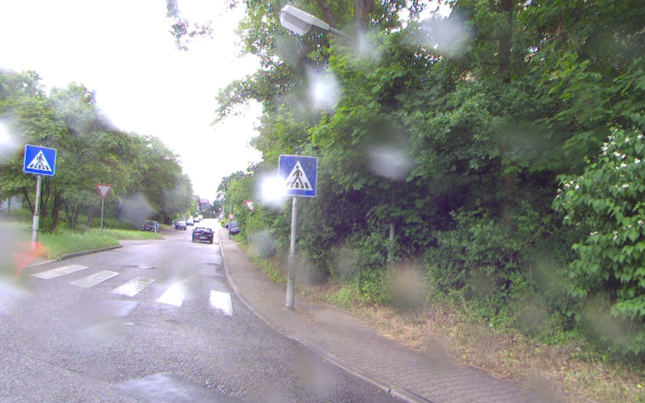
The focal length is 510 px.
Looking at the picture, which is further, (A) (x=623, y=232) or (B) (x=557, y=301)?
(B) (x=557, y=301)

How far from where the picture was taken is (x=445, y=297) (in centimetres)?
951

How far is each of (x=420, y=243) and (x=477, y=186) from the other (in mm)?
1625

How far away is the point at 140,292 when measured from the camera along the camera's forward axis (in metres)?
11.3

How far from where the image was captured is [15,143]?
1870cm

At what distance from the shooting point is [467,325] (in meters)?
8.54

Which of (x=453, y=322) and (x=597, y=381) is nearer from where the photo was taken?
(x=597, y=381)

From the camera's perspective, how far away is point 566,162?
887 centimetres

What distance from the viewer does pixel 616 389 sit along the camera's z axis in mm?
5727

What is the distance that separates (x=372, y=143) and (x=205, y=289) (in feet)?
21.5

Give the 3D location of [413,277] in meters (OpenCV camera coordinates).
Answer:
(1.95, 1.56, 10.74)

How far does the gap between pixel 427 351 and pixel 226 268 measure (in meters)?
14.4

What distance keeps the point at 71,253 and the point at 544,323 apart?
51.3ft

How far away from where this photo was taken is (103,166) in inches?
919

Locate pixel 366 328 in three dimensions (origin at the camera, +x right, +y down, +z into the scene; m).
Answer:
(0.81, 2.24, 9.24)

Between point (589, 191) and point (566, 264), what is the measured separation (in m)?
2.02

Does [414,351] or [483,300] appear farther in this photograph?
[483,300]

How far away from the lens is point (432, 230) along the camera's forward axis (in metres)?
10.8

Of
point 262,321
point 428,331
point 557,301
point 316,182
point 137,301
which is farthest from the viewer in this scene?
point 316,182

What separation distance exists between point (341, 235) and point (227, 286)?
152 inches

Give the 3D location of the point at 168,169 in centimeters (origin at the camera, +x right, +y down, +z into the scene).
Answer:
(-1960, -371, 6789)

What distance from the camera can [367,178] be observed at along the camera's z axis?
10.3 meters

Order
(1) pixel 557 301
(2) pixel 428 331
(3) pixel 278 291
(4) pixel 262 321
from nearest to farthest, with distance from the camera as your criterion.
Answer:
(1) pixel 557 301 → (2) pixel 428 331 → (4) pixel 262 321 → (3) pixel 278 291
